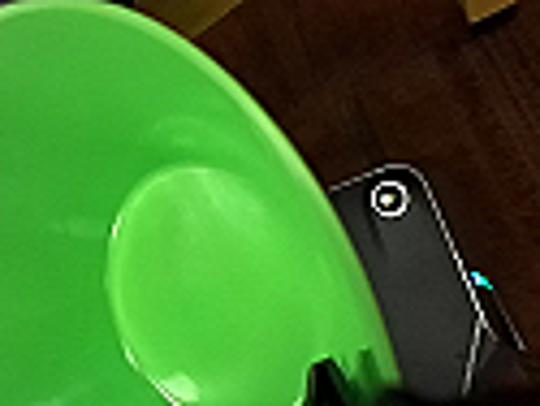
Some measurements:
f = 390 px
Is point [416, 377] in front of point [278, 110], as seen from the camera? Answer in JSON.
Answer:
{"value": true}
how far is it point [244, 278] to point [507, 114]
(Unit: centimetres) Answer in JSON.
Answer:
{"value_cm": 78.5}
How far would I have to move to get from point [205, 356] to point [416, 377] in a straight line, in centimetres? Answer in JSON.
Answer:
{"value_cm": 45.2}
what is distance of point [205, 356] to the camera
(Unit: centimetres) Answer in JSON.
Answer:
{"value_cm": 17.4}
